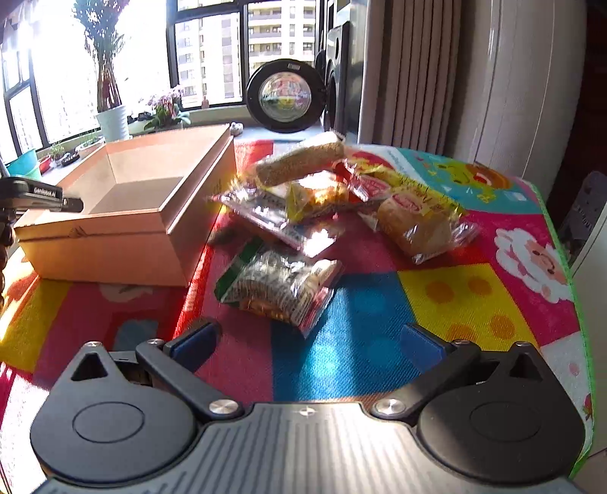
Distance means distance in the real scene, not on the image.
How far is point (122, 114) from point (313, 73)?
5.582 feet

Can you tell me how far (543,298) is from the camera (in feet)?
0.629

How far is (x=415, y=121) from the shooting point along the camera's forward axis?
0.728m

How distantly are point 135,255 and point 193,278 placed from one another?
5.0cm

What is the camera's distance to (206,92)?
7.250ft

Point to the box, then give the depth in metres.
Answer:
[107,258], 0.176 metres

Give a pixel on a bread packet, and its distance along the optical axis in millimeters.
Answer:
(420, 224), 210 millimeters

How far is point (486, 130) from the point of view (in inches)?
21.77

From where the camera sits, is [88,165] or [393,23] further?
[393,23]

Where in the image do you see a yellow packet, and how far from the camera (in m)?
(315, 196), 0.229 m

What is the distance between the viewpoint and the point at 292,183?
0.774ft

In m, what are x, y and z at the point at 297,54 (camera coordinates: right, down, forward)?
(-0.092, -1.778, 2.048)

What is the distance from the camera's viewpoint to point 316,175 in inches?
9.84

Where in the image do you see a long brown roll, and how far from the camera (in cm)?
(299, 159), 26.4 cm

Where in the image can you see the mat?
(473, 289)

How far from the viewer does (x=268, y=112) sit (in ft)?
5.251

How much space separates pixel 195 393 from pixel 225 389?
0.091 metres

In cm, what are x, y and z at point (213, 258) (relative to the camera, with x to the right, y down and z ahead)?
(-7.7, 0.2, 22.4)

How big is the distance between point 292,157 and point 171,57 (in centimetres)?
261.6

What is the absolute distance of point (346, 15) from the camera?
96.2 cm

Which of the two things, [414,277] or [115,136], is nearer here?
[414,277]

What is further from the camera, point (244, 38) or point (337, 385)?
point (244, 38)

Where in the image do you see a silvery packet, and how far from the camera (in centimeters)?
(272, 213), 23.3 centimeters
